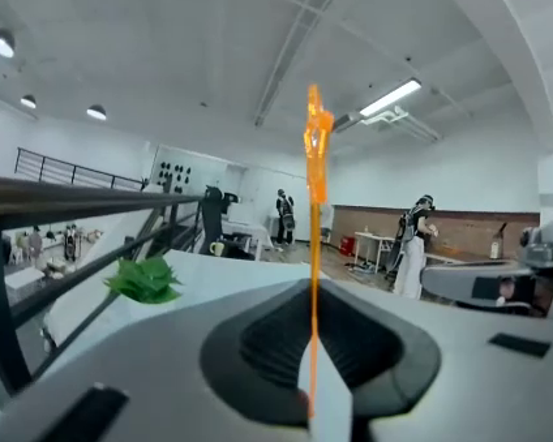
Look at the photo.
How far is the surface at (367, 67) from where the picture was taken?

2.21 m.

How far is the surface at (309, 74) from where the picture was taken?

2.81 m.

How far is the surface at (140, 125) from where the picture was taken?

4.56 m.

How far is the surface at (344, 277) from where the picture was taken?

3.44 m.

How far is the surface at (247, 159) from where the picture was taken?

5.59 m.

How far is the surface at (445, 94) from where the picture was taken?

1.73 m.

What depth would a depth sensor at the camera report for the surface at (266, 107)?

4.28 m.

